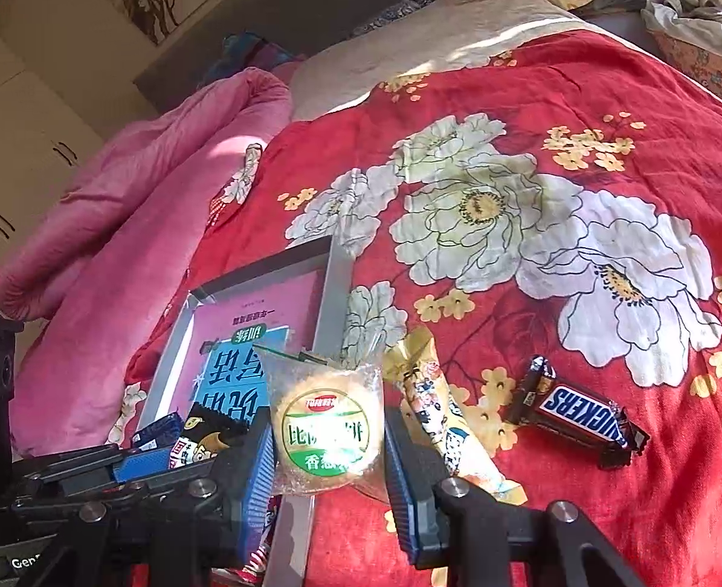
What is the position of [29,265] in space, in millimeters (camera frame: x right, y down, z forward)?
(-791, -89, 626)

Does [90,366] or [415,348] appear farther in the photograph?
[90,366]

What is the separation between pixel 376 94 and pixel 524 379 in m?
0.57

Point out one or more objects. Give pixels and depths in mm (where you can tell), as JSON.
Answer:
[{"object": "red floral bedspread", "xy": [576, 139], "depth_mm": 297}, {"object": "box", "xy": [334, 296], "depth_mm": 313}, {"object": "clear round-cake packet", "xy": [325, 430]}, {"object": "pink quilt", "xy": [141, 236], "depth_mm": 608}, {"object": "yellow bar", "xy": [446, 430], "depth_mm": 179}]

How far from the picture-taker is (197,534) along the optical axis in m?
0.06

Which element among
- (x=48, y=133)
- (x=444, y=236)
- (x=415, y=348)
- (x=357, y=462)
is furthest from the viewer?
(x=48, y=133)

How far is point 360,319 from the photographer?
307mm

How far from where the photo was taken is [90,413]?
0.40 m

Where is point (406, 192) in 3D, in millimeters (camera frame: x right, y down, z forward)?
(48, -103, 370)

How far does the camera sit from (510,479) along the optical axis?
172 mm

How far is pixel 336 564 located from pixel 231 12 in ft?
7.68

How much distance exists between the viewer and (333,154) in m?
0.55

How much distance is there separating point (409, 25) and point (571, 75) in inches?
38.74

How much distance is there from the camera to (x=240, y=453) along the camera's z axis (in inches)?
3.45

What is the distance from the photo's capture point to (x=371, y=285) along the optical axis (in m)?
0.32

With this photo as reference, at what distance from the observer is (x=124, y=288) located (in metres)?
0.50

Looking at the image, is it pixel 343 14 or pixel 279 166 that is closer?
pixel 279 166

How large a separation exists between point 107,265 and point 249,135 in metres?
0.42
